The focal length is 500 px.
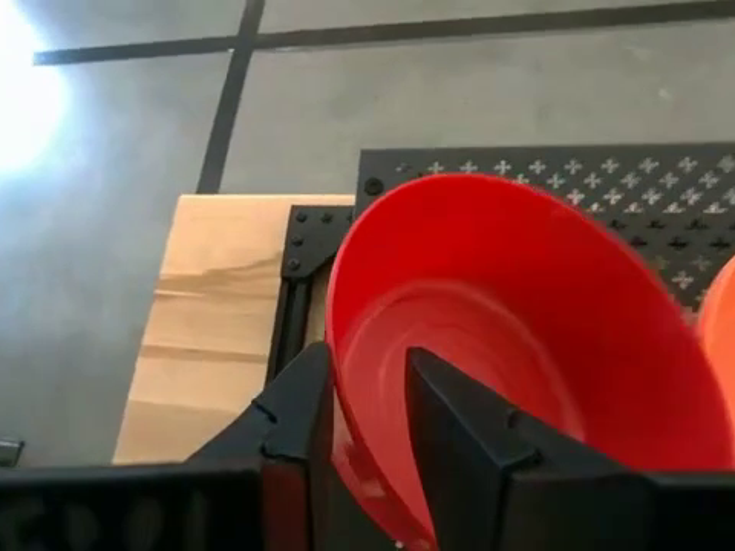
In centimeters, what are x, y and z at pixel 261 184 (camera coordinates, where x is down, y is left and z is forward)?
(-26.8, 31.7, 144.5)

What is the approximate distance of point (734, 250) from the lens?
0.719 feet

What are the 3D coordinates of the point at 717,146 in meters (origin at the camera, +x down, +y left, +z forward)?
(-0.059, -0.158, 0.236)

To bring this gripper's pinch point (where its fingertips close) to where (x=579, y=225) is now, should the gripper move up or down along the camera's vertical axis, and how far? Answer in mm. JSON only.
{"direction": "up", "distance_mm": 36}

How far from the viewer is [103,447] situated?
1.214 meters

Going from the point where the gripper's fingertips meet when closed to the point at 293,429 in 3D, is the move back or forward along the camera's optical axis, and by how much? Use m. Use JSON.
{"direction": "back", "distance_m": 0.043}

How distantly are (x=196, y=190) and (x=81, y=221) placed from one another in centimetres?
39.5

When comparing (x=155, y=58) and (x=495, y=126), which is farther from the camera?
(x=155, y=58)

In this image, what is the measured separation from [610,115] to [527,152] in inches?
51.85

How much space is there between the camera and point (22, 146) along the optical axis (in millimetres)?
1675

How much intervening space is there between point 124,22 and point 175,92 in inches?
19.15

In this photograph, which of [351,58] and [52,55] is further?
[52,55]

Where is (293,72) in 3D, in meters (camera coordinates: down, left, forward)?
(-0.658, 0.244, 1.598)

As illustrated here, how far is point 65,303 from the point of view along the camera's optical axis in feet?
4.572

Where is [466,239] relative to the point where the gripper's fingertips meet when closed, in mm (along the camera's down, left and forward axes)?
(-32, -31, 60)

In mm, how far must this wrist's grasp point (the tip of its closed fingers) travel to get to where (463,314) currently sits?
74

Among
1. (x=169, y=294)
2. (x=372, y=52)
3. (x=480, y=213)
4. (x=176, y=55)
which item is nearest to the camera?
(x=480, y=213)

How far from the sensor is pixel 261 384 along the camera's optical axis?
0.361 m

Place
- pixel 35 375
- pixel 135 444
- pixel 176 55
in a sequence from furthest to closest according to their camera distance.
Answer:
pixel 176 55 > pixel 35 375 > pixel 135 444

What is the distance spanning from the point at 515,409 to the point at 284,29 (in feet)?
6.048

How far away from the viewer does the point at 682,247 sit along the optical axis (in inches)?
8.77

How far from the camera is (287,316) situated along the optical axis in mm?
370

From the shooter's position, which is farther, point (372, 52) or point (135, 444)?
point (372, 52)

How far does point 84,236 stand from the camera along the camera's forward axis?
1474 millimetres

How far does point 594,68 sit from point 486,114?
331 mm

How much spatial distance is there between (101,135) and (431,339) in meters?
1.802

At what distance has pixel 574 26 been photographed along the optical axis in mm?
1510
